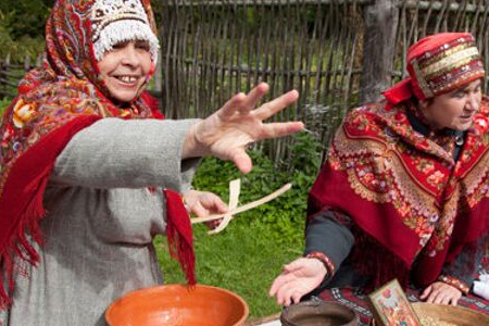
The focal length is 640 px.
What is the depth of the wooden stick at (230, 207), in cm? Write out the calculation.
Edge pixels: (240, 178), (210, 234)
Actual size ~ 19.0 cm
Size in pixels = sqrt((240 - 210)**2 + (234 - 178)**2) = 64 px
Depth = focal length * actual size / size in pixels = 640 * 19.0 / 64 = 190.0 cm
